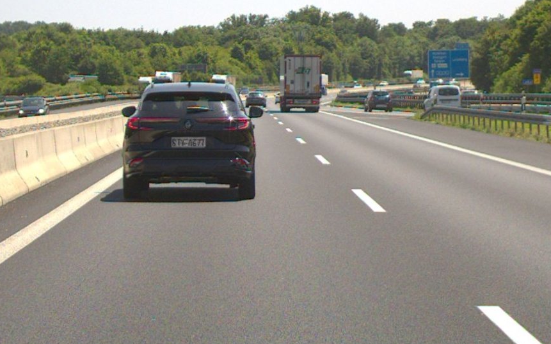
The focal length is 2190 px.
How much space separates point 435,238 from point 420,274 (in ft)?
16.0

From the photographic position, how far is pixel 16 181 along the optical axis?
93.7ft

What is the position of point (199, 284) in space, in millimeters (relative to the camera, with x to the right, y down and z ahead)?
(-573, 851, 16721)

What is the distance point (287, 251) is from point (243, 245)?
2.99 ft

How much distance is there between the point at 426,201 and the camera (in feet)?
93.3

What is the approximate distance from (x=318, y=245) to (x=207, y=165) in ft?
24.3

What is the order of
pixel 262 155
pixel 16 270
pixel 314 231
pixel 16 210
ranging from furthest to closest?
pixel 262 155 > pixel 16 210 > pixel 314 231 > pixel 16 270

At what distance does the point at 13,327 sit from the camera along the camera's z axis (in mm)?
13892

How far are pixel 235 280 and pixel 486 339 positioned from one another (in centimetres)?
426

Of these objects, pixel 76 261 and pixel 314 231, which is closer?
pixel 76 261

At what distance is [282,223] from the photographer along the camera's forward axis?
2409cm

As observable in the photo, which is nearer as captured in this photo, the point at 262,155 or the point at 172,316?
the point at 172,316

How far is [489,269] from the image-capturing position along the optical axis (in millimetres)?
18223

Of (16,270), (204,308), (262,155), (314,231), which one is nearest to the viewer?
(204,308)

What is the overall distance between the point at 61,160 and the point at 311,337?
73.3ft

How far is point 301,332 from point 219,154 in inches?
574

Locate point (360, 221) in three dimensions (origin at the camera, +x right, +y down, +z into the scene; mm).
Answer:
(949, 548, 24473)

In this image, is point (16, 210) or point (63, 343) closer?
point (63, 343)

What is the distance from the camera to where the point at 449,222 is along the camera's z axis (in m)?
24.5

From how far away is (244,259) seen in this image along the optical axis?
1885 centimetres

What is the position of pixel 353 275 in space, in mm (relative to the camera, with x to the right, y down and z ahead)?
(622, 820, 17507)

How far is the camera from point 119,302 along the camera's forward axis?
50.3 feet

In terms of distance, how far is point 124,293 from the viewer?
15922 millimetres
